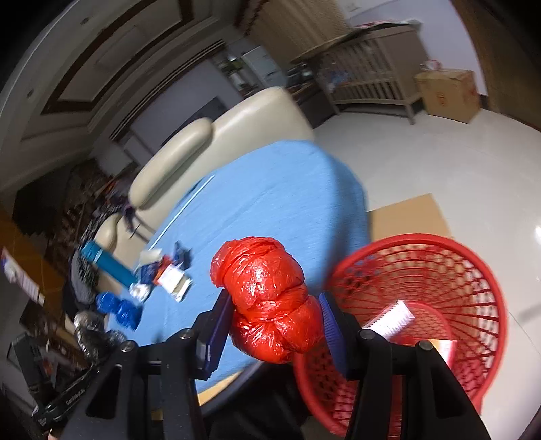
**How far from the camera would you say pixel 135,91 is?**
276.1 cm

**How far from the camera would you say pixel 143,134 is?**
354.3 cm

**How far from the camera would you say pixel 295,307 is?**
9.9 cm

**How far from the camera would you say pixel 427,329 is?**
22.6 cm

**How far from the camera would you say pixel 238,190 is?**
51.5 cm

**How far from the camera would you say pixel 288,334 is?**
9.1 cm

